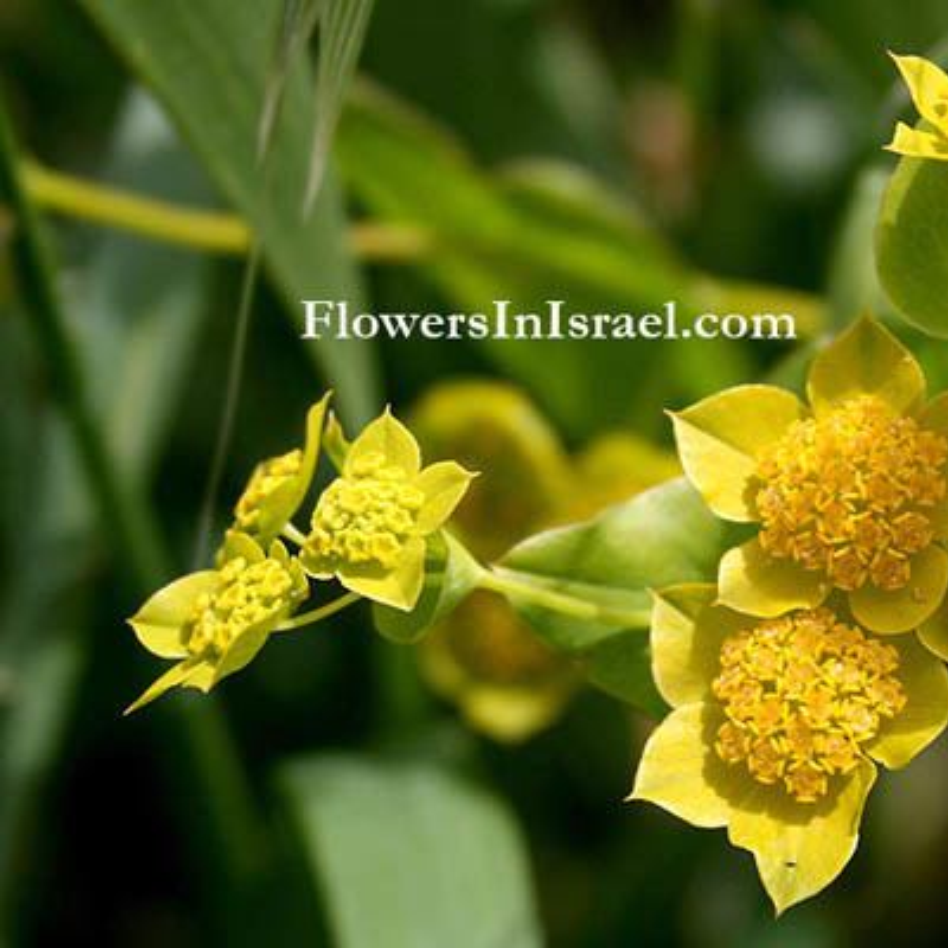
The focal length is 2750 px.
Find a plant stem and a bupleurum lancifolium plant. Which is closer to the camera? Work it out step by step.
Plant stem: at (200, 223), depth ≈ 11.9 cm
Bupleurum lancifolium plant: at (814, 498), depth ≈ 8.2 cm
Depths: 8.2 < 11.9
Answer: bupleurum lancifolium plant
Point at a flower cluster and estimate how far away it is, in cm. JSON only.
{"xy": [889, 572], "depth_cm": 8.2}
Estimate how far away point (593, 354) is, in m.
0.125
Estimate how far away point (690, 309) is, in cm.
12.2
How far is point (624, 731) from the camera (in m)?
0.131
